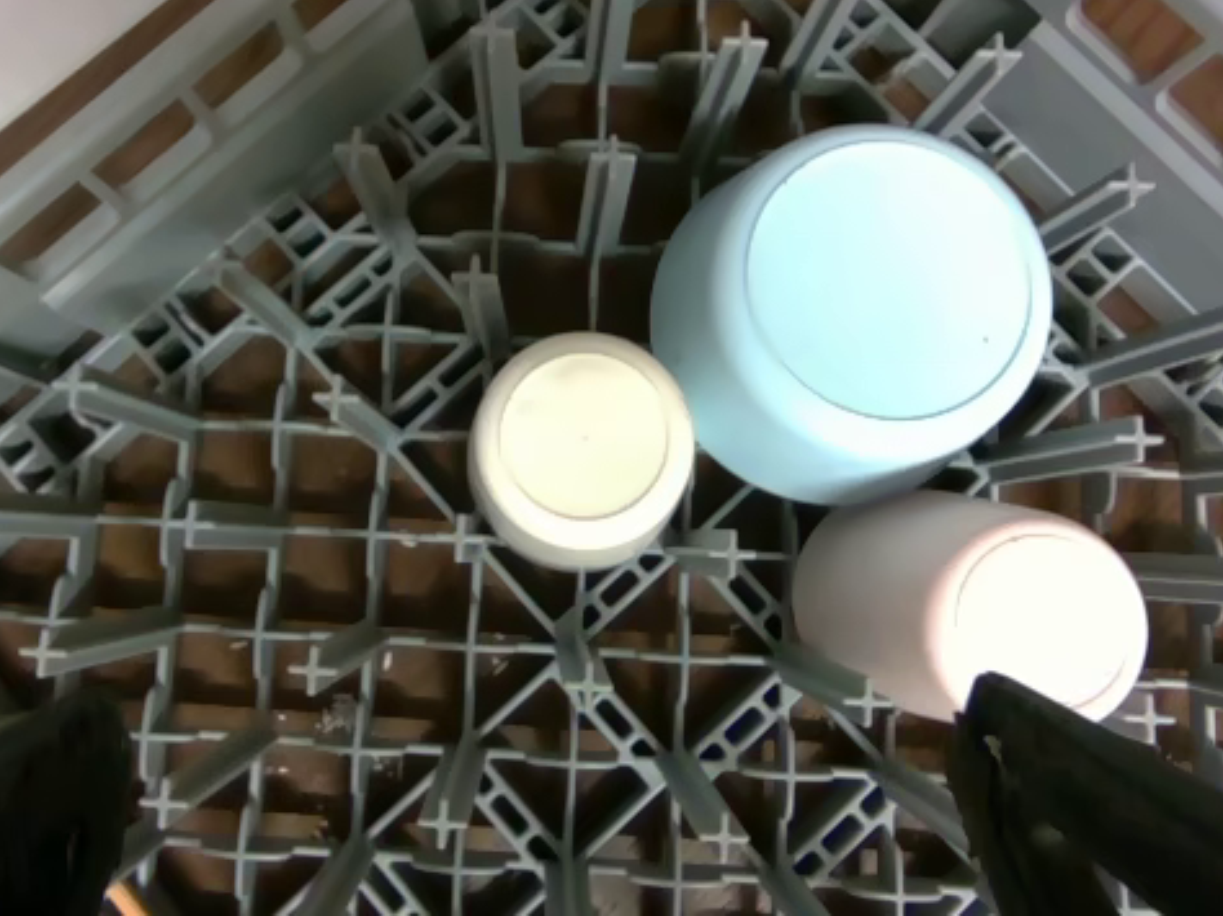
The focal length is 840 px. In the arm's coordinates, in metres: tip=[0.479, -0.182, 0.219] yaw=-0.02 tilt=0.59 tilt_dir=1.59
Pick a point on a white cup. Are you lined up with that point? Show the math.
White cup: at (955, 584)
Spot straight below the gripper: (542, 637)
Error right in the image ~ 0.110 m
Error up in the image ~ 0.020 m
Image right, in the arm's axes = (cos(yaw), sin(yaw)) = (cos(-0.02), sin(-0.02)) = (1.000, -0.020)
Image up, in the arm's axes = (-sin(yaw), cos(yaw)) = (0.020, 1.000)
Move = error right * image right + error up * image up = 0.110 * (1.000, -0.020) + 0.020 * (0.020, 1.000) = (0.110, 0.018) m
New position = tip + move = (0.479, -0.182) + (0.110, 0.018) = (0.589, -0.164) m
Length of the move = sqrt(0.110**2 + 0.018**2) = 0.111 m
Lined up (within 0.02 m)? 0.111 >= 0.02, so no
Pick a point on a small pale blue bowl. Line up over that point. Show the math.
Small pale blue bowl: at (852, 279)
Spot straight below the gripper: (542, 637)
Error right in the image ~ 0.086 m
Error up in the image ~ 0.104 m
Image right, in the arm's axes = (cos(yaw), sin(yaw)) = (cos(-0.02), sin(-0.02)) = (1.000, -0.020)
Image up, in the arm's axes = (-sin(yaw), cos(yaw)) = (0.020, 1.000)
Move = error right * image right + error up * image up = 0.086 * (1.000, -0.020) + 0.104 * (0.020, 1.000) = (0.088, 0.102) m
New position = tip + move = (0.479, -0.182) + (0.088, 0.102) = (0.567, -0.080) m
Length of the move = sqrt(0.088**2 + 0.102**2) = 0.135 m
Lined up already (within 0.02 m)? 0.135 >= 0.02, so no
